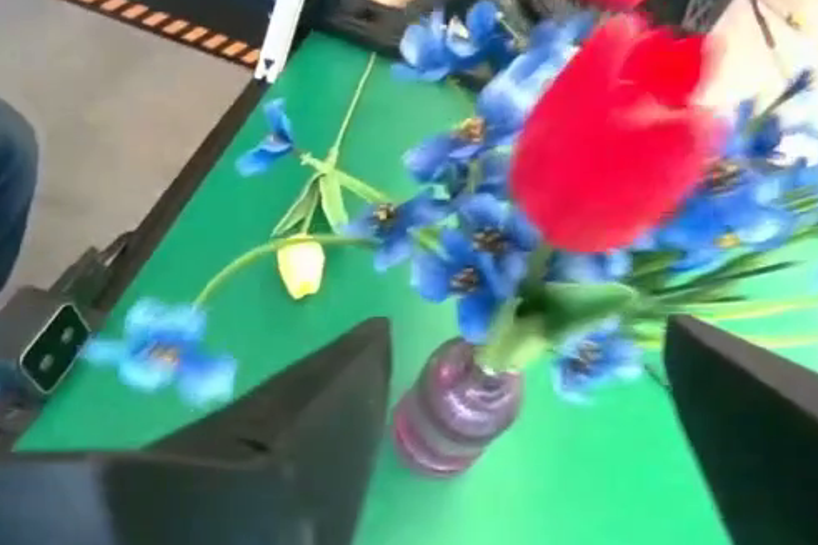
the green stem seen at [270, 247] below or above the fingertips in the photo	above
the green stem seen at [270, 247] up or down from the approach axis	down
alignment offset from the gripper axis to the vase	left 0.018 m / down 0.125 m
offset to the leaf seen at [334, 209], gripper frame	left 0.122 m / down 0.062 m / forward 0.329 m
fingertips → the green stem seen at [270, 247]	0.352 m
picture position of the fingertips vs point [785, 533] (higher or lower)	higher
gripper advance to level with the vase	0.150 m
